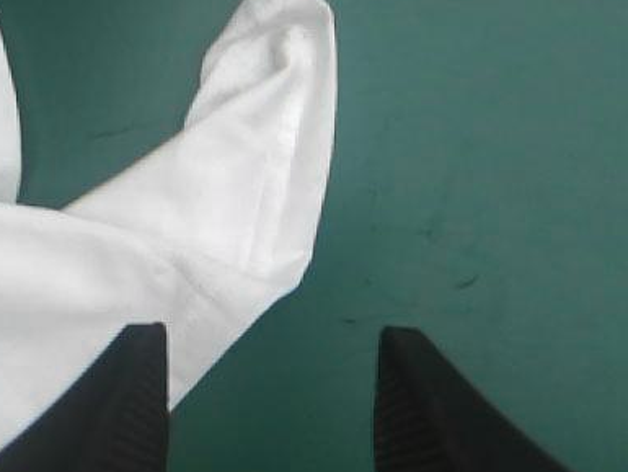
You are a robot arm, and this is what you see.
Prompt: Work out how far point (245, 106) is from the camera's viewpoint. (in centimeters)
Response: Around 27.3 cm.

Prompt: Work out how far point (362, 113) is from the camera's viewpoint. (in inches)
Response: Its depth is about 11.3 in.

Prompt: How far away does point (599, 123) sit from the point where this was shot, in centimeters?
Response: Somewhere near 29.5 cm.

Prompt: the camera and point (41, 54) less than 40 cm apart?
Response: yes

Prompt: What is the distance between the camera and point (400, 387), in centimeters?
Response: Depth: 10.5 cm.

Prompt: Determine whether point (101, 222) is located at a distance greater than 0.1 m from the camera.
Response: yes

